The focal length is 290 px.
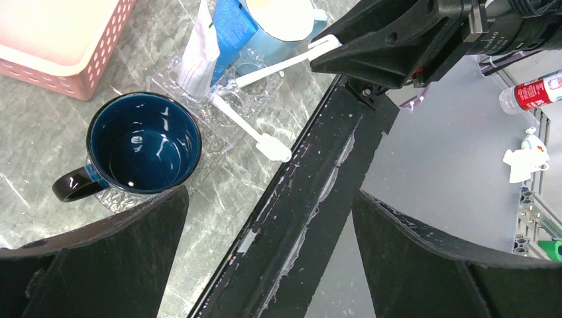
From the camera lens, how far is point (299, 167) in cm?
40.1

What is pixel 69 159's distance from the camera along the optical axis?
287 mm

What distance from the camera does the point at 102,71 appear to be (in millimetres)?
308

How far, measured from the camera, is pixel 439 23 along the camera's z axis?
0.567 ft

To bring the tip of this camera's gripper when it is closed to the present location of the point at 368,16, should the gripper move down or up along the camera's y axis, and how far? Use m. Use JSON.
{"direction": "up", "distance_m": 0.131}

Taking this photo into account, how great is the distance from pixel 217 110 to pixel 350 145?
211 mm

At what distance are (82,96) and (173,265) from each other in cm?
19.9

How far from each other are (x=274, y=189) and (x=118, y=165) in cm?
18.2

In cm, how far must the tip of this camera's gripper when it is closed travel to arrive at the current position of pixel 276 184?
23.2

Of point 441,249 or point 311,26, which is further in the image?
point 311,26

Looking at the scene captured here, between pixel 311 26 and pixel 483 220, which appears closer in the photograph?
pixel 311 26

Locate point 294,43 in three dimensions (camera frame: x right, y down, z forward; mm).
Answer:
(15, -127, 308)

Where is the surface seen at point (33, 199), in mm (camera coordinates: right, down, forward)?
(-234, 37, 268)

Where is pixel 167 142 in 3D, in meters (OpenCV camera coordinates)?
(-0.120, -0.020, 0.303)

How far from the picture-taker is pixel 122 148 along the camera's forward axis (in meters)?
0.297

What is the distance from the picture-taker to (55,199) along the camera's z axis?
10.83 inches

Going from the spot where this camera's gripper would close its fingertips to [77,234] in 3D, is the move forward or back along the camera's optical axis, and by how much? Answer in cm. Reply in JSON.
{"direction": "back", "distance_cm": 6.5}

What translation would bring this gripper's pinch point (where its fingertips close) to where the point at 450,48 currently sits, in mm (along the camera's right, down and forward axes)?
(123, -94, 45)

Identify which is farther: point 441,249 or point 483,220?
point 483,220

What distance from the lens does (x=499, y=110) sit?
0.672 m

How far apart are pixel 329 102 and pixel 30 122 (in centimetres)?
37.1

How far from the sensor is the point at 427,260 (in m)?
0.073

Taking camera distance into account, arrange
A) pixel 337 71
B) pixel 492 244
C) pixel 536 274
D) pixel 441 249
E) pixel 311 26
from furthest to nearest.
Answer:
pixel 492 244
pixel 311 26
pixel 337 71
pixel 441 249
pixel 536 274

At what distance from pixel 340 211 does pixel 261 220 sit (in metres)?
0.121

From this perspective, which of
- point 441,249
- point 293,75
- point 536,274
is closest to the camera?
point 536,274

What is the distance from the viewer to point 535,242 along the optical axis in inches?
24.24

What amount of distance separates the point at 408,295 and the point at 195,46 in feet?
0.709
